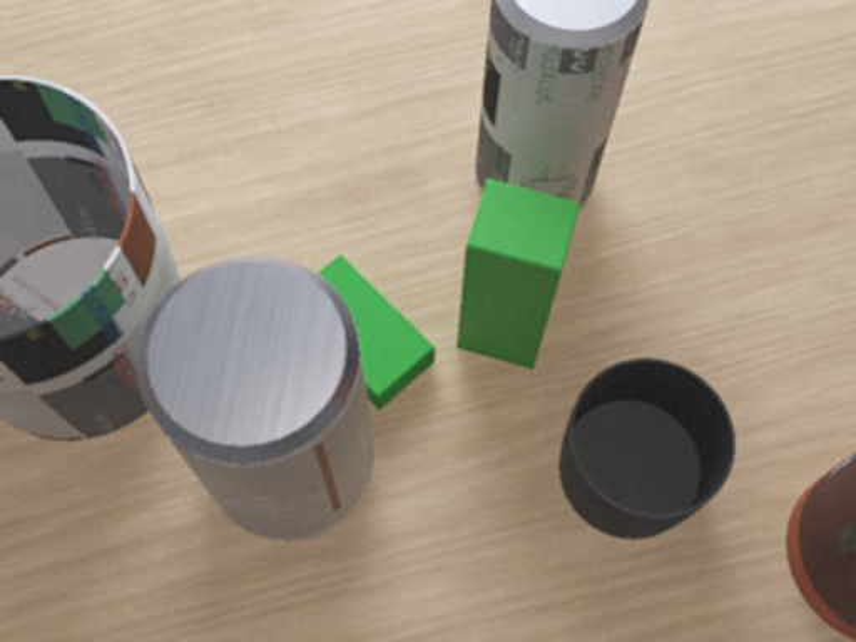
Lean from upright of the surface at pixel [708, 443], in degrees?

3 deg

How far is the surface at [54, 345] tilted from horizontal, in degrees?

90 deg

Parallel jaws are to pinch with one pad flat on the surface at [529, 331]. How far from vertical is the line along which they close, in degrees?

90 deg

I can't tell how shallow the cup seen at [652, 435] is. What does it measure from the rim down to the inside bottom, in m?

0.04m

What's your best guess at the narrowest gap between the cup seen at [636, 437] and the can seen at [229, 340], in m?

0.07m

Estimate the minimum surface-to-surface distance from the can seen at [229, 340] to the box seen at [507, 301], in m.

0.05m

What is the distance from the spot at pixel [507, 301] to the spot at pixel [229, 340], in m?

0.11m

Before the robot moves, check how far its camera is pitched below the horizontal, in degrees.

67 deg

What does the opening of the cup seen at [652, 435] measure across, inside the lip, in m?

0.06m

